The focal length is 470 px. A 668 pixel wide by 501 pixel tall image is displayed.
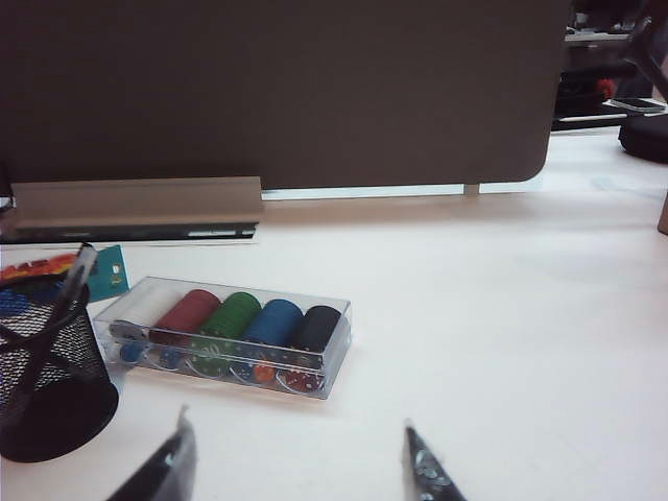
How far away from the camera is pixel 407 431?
0.332 m

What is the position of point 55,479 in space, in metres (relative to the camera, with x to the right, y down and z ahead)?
(-0.185, 0.150, 0.309)

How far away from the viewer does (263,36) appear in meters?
0.622

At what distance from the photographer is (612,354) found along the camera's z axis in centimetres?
39.6

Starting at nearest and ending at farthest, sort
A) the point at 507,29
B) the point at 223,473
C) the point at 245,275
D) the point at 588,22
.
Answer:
the point at 223,473 → the point at 245,275 → the point at 507,29 → the point at 588,22

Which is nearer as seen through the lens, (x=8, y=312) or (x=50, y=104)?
(x=8, y=312)

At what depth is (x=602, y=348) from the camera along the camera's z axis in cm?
40.3

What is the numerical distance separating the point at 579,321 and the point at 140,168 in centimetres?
61.5

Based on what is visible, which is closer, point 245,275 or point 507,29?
point 245,275

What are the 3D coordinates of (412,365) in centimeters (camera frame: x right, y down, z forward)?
(6.0, 9.7, 39.3)

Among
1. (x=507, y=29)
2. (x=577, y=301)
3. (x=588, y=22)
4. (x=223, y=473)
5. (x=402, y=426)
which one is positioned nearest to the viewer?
(x=223, y=473)

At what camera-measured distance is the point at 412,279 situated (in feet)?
1.692

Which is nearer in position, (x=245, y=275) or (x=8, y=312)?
(x=8, y=312)

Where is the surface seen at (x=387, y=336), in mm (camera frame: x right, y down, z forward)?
(43, 79, 429)

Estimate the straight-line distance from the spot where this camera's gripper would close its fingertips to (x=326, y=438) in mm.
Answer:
252

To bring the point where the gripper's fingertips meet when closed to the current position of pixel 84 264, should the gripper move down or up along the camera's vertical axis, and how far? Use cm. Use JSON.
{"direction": "up", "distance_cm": 2.6}

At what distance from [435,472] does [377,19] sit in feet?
1.755

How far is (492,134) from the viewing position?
2.233ft

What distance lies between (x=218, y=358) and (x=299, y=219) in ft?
1.081

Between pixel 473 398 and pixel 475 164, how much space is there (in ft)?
1.413

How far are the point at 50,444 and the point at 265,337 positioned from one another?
0.160 meters

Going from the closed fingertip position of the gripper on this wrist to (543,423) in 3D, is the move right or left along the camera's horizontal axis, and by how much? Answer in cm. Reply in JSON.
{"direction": "right", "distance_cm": 15.1}

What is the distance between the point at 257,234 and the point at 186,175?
0.169m

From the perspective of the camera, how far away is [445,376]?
38.0 cm

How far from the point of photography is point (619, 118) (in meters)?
1.073

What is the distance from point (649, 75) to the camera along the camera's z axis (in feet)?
1.912

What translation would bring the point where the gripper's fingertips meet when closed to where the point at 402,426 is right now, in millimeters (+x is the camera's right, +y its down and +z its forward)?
(53, 88, 241)
